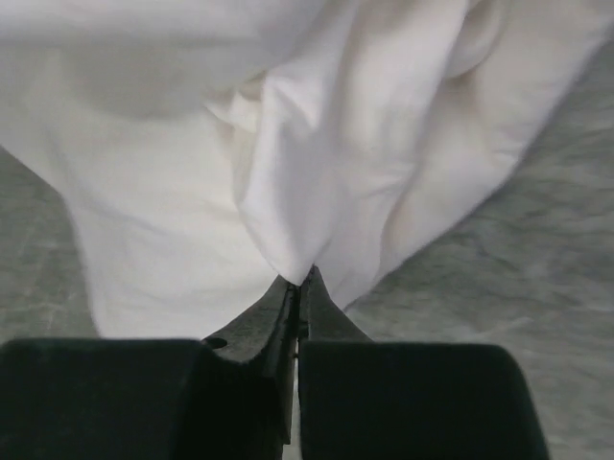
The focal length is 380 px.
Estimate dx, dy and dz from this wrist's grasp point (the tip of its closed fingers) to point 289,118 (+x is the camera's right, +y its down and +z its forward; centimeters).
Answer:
(-0.5, -6.4, 0.6)

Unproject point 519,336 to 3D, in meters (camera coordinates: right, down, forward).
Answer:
(0.120, 0.064, 0.220)

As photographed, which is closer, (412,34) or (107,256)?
(412,34)

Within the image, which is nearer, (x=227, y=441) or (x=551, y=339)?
(x=227, y=441)

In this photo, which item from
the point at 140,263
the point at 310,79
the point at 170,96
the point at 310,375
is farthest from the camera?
the point at 140,263

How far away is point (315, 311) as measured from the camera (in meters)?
0.096

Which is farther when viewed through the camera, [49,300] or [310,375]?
[49,300]

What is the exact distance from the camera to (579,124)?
0.197 m

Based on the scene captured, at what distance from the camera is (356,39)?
16.8 cm

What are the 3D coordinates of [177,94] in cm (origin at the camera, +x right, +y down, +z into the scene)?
(-7.3, -7.1, 20.0)

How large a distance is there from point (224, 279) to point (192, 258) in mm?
22

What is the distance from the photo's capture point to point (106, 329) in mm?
238

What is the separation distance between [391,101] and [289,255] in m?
0.084

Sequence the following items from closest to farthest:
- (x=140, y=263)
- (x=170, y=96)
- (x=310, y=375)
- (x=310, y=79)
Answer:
(x=310, y=375)
(x=310, y=79)
(x=170, y=96)
(x=140, y=263)

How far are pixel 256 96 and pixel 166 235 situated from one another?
94mm

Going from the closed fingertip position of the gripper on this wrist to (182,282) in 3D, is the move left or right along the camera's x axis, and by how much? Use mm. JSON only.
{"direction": "left", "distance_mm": 72}

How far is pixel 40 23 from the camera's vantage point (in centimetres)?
18.9

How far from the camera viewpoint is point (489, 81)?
0.604 feet

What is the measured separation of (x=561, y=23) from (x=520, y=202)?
0.289ft

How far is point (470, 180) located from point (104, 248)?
0.214m

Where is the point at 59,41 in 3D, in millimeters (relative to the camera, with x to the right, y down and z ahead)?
(-133, -97, 195)

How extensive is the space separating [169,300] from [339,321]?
0.167 metres

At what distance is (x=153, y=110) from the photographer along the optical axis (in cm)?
20.6

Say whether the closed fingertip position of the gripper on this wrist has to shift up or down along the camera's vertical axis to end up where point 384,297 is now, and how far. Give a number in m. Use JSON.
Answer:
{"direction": "down", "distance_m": 0.023}

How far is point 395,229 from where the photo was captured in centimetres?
20.1

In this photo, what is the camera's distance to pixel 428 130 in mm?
186

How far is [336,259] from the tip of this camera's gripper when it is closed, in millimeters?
34
